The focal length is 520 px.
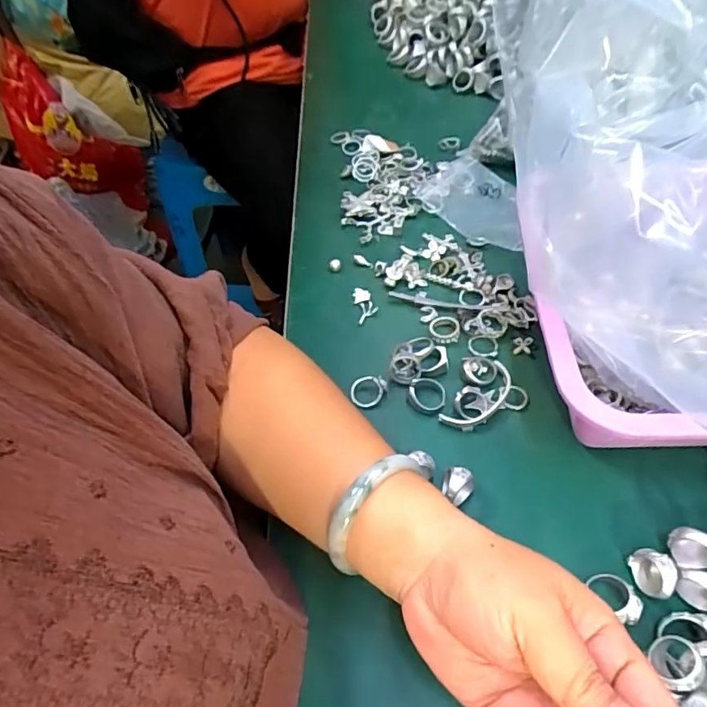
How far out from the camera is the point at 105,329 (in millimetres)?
212

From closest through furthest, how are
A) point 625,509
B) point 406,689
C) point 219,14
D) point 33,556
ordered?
point 33,556, point 406,689, point 625,509, point 219,14

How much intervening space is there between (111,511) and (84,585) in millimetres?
27

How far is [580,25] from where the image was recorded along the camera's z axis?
265 millimetres

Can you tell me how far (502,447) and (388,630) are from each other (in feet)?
0.448

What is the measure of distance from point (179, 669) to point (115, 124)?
1501 millimetres

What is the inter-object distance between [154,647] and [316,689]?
4.84 inches

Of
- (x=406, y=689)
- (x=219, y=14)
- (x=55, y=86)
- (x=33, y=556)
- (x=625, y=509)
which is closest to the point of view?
(x=33, y=556)

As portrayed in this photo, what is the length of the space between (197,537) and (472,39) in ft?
1.967

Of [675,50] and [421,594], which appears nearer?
[421,594]

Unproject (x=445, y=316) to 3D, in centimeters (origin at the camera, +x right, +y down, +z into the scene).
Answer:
(7.2, -2.8, 40.4)

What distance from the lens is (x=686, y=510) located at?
1.006 ft

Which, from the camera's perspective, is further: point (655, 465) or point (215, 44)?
point (215, 44)

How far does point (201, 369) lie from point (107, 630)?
0.129m

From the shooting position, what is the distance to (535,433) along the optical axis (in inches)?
13.53

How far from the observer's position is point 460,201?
19.05 inches

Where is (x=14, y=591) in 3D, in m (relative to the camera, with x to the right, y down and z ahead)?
(-0.106, 0.075, 0.160)

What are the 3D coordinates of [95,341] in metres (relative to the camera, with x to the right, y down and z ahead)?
(-0.103, -0.004, 0.212)

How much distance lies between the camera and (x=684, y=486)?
12.39 inches

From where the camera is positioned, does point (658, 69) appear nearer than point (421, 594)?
No

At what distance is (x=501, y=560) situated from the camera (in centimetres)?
20.6

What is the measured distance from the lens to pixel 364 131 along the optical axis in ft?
1.809

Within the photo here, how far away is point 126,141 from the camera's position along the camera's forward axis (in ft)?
4.681
